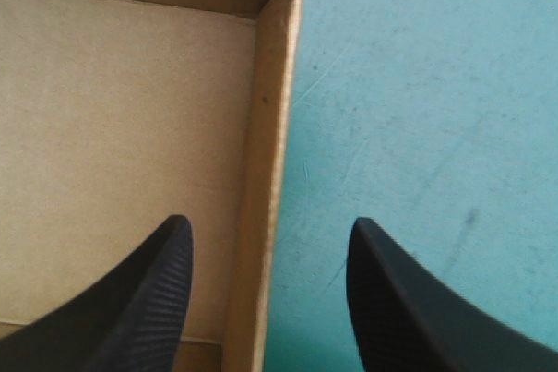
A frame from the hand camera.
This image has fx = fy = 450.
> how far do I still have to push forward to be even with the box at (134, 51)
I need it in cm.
about 13.7 cm
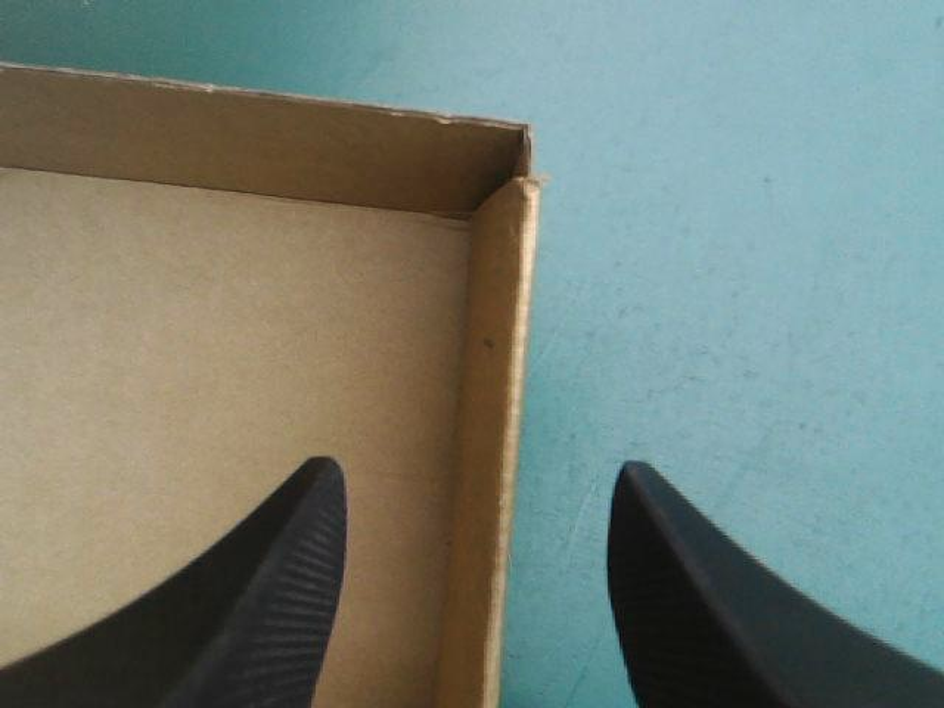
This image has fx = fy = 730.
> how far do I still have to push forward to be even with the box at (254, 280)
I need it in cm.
about 14.1 cm
